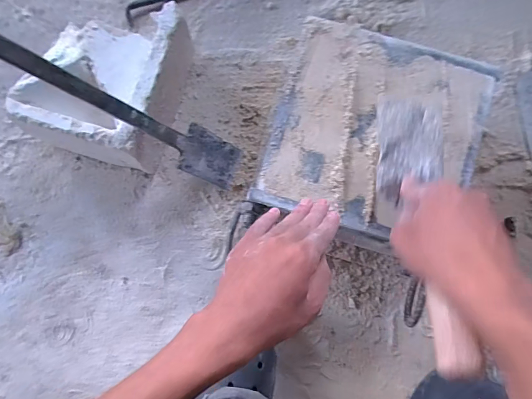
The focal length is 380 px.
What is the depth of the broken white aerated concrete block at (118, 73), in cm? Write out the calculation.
Endpoints: (173, 2), (119, 166)
Physical size ≈ 23.4 cm
Size in pixels = √((173 − 119)² + (166 − 2)²) = 173 px
Distance = focal length × physical size / size in pixels = 380 × 23.4 / 173 = 51.4 cm
